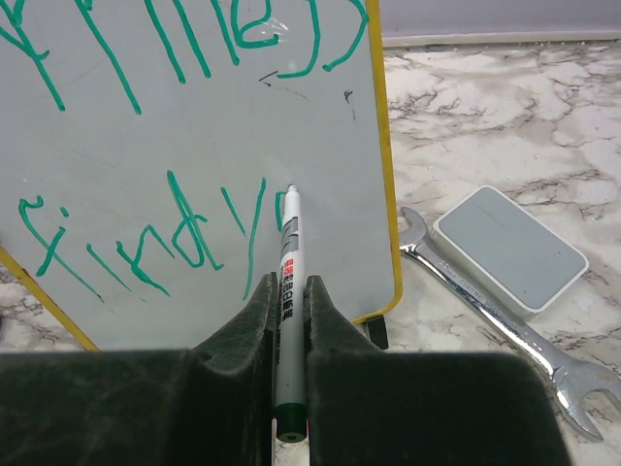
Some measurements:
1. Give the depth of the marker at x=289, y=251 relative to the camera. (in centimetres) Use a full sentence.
Looking through the camera, the marker at x=289, y=251 is about 15.8 cm away.
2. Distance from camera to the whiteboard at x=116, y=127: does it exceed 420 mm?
No.
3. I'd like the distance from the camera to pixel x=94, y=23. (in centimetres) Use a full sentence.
From where the picture was taken, pixel x=94, y=23 is about 15.3 cm away.
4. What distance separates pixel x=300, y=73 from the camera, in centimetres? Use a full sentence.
Looking through the camera, pixel x=300, y=73 is about 18.5 cm away.
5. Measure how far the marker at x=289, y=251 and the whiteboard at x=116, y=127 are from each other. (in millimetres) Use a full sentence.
The estimated distance from the whiteboard at x=116, y=127 to the marker at x=289, y=251 is 101 mm.
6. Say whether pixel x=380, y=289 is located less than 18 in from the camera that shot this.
Yes.
